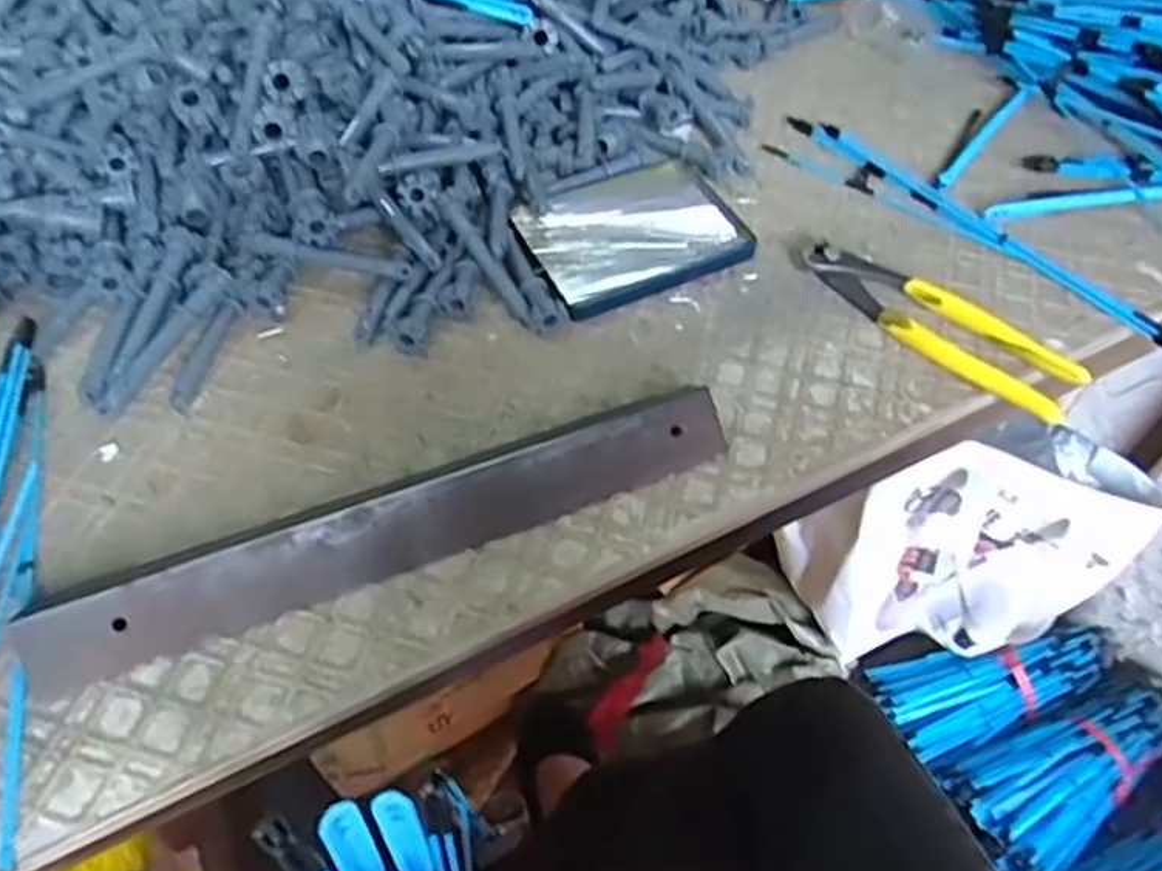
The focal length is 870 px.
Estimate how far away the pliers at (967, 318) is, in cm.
49.7
